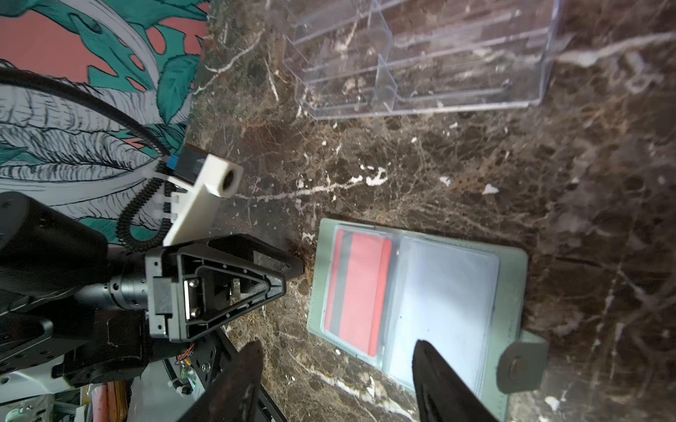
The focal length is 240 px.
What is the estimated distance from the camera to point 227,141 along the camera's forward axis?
407 millimetres

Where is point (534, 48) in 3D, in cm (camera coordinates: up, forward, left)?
(9.7, 14.3, -12.0)

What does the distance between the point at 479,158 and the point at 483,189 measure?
0.020 meters

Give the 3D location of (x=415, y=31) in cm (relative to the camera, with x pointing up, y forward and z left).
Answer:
(14.4, 19.5, -6.6)

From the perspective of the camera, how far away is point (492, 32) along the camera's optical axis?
159 millimetres

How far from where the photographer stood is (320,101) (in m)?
0.262

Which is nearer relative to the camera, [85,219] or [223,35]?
[223,35]

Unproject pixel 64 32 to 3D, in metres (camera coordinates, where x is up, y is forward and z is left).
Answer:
(0.318, 0.432, 0.492)

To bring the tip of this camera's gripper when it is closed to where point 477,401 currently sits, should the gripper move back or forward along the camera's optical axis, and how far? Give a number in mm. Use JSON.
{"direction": "back", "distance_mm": 31}

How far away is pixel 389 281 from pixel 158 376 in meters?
0.612

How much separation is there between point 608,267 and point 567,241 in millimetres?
18

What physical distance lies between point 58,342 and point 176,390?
283mm

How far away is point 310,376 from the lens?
9.20 inches

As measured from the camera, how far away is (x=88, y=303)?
0.208 metres

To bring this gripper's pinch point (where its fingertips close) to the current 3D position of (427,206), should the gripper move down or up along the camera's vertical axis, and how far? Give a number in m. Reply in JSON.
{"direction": "up", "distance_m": 0.058}

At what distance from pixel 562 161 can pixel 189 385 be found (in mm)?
560

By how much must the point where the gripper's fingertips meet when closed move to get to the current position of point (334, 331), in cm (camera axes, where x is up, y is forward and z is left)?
(-4.2, 11.4, 0.0)

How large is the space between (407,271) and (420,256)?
1.4cm

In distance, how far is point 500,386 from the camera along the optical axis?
0.101 m

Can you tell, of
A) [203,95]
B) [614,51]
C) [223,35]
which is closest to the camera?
[614,51]

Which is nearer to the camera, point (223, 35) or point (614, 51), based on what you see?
point (614, 51)

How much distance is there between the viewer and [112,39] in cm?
47.5

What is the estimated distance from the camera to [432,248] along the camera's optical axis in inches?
6.37

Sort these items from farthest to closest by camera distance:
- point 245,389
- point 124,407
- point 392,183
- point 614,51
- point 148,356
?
point 124,407 → point 148,356 → point 392,183 → point 614,51 → point 245,389

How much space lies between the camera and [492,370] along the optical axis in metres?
0.136

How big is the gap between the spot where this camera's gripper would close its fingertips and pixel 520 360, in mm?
82

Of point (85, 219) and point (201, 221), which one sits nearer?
point (201, 221)
